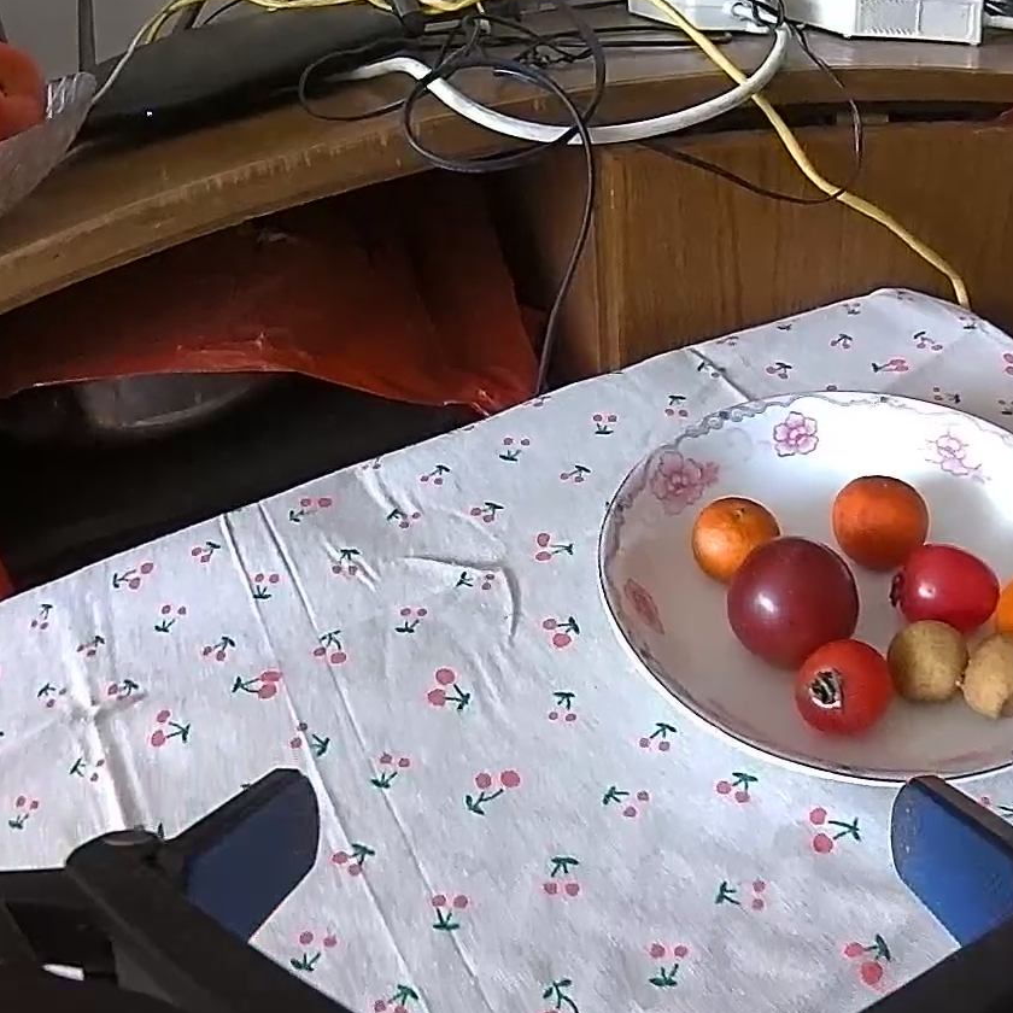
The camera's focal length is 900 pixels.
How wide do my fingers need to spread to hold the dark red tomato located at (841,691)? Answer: 2.9 centimetres
